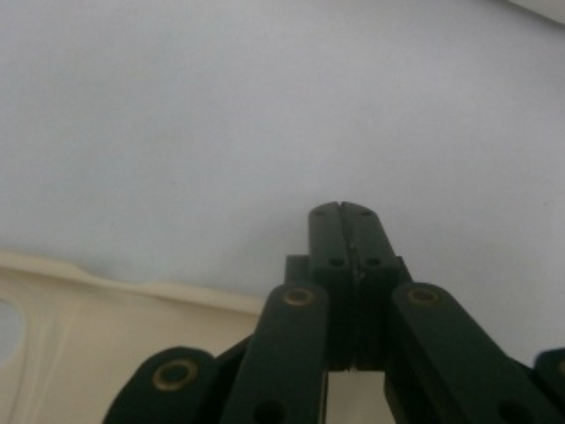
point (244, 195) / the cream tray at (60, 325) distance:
2.2 inches
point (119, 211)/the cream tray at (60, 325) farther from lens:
point (119, 211)
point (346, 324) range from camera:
2.9 inches
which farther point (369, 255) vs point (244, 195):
point (244, 195)
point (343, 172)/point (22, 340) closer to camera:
point (22, 340)
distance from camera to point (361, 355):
2.9 inches
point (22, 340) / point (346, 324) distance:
2.7 inches
